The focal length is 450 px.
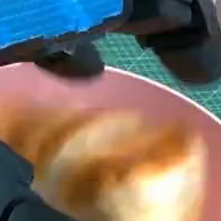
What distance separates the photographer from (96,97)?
0.276 metres

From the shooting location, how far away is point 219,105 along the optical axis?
0.426 m

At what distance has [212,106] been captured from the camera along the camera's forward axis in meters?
0.422

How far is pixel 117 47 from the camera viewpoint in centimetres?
46.2

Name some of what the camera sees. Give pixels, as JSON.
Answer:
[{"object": "roll", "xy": [125, 172]}]

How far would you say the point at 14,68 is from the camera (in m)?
0.255

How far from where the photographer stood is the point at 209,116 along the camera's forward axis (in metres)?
0.257

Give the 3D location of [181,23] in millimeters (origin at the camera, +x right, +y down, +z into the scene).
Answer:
(21, -25, 133)

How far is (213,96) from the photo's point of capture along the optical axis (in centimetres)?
43.6

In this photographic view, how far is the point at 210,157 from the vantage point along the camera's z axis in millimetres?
253
